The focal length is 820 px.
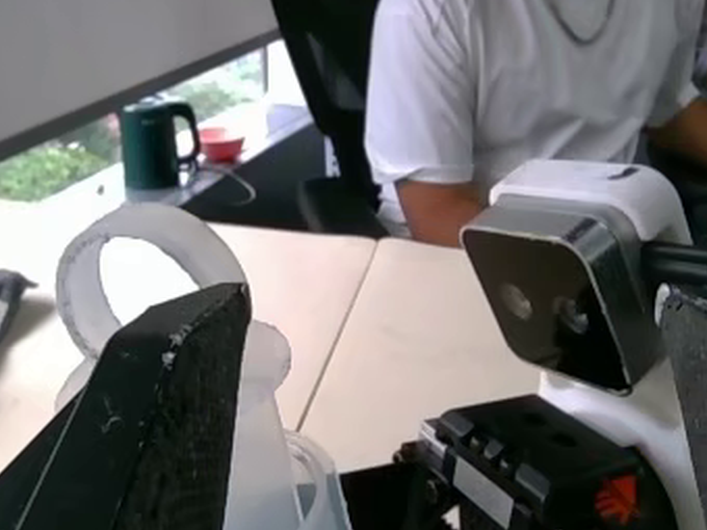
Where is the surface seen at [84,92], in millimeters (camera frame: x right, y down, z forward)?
(-367, -236, 1123)

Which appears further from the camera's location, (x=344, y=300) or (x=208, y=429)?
(x=344, y=300)

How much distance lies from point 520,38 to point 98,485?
91.2cm

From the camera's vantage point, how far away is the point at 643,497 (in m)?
0.174

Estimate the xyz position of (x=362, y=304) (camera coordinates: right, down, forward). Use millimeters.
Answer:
(7, 29, 598)

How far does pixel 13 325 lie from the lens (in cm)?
56.3

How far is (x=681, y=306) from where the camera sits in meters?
0.103

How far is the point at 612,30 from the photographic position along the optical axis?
92.6cm

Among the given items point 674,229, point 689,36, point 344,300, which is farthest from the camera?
point 689,36

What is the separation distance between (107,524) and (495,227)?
0.124 m

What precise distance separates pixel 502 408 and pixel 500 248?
3.9cm

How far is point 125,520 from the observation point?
64 mm

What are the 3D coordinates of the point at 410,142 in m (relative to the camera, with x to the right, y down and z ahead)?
(0.065, -0.138, 0.920)

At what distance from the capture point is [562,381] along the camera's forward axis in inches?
7.79

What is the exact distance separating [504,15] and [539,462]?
81.6 centimetres

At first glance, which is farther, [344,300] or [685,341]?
[344,300]

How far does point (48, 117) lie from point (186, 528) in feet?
3.575

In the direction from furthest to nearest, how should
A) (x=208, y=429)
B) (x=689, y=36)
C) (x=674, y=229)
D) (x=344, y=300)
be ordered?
(x=689, y=36) → (x=344, y=300) → (x=674, y=229) → (x=208, y=429)

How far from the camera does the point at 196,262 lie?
142 mm

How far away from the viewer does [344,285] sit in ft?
2.046

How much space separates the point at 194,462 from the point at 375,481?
11.9 cm

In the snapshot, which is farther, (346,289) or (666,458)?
(346,289)

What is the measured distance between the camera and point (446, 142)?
918mm
